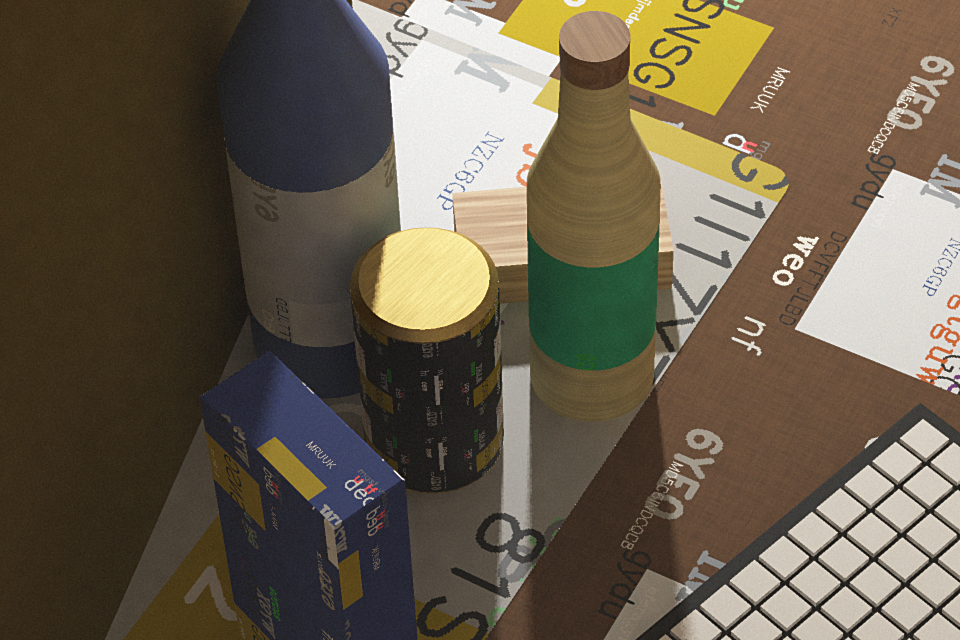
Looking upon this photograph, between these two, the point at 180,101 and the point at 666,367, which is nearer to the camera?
the point at 180,101

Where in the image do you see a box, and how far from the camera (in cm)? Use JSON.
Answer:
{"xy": [306, 514], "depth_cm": 113.3}

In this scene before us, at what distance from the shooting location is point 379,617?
46.69 inches

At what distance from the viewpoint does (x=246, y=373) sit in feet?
3.823

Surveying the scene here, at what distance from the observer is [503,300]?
4.636ft

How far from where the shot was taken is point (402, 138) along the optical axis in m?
1.486

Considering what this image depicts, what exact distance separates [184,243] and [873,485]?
0.334 metres

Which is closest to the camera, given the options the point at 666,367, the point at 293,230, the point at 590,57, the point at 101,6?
the point at 101,6

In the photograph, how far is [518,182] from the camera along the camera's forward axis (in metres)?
1.464

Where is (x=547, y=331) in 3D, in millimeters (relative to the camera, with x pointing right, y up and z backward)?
(31, -5, -1328)

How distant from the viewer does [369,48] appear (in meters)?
1.244

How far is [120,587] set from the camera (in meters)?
1.305

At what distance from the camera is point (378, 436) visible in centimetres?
132.2

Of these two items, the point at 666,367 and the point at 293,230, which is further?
the point at 666,367

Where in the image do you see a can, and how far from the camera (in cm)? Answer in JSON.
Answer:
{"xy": [429, 356], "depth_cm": 125.8}

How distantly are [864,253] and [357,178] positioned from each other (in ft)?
0.970

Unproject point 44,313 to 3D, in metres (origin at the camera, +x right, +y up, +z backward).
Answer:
(-0.172, 0.003, -1.133)

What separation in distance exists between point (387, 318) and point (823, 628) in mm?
237

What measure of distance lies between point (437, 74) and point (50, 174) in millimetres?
437
